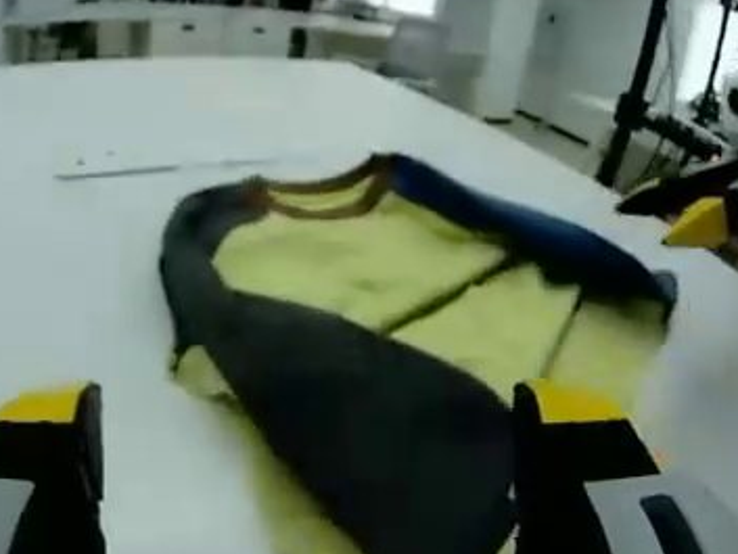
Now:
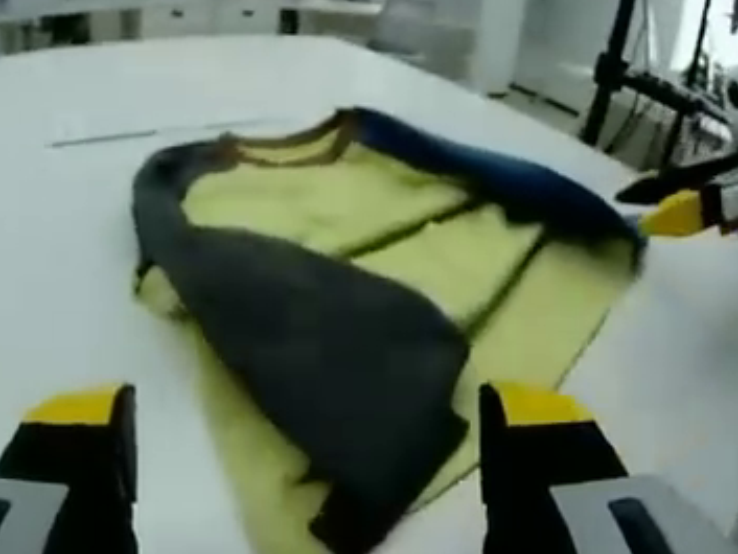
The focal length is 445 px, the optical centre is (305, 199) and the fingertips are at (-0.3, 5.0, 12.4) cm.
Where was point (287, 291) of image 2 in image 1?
[333, 371]
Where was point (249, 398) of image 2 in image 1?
[305, 494]
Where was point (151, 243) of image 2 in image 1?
[184, 310]
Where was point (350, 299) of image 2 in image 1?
[398, 381]
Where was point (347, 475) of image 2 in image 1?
out of view
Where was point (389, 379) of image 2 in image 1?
[446, 469]
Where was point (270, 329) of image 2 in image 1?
[321, 413]
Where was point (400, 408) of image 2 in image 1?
[459, 501]
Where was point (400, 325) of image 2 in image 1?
[452, 409]
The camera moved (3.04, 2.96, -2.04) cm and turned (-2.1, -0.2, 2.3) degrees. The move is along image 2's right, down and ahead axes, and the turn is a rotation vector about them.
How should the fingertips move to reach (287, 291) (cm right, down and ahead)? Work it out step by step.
In image 1: (333, 371)
Lens distortion: too large to triangulate
Depth ≈ 21.0 cm
Right of the camera = (x − centre x) × depth ÷ focal length = (287 − 305) × 21.0 ÷ 445 = -0.8 cm
Down from the camera = (y − centre y) × depth ÷ focal length = (291 − 199) × 21.0 ÷ 445 = 4.3 cm
Offset = (right, down, depth) − fingertips = (-0.8, 4.3, 21.0) − (-0.3, 5.0, 12.4) = (-0.5, -0.7, 8.6) cm
Between the fingers? no
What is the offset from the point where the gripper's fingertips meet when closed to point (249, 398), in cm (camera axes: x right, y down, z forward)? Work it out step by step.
In image 1: (305, 494)
Lens distortion: too large to triangulate
Depth ≈ 18.1 cm
Right of the camera ≈ -2.4 cm
Down from the camera ≈ 8.8 cm
Offset = (right, down, depth) − fingertips = (-2.4, 8.8, 18.1) − (-0.3, 5.0, 12.4) = (-2.1, 3.8, 5.7) cm
Between the fingers? no
